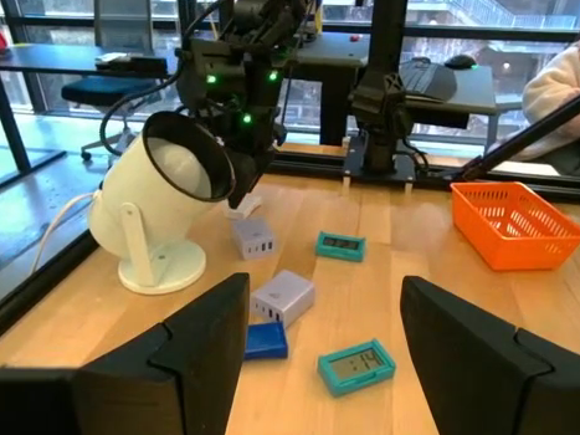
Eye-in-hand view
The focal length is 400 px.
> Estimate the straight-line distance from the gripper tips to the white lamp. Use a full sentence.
The separation between the fingertips and the white lamp measures 29.5 centimetres.
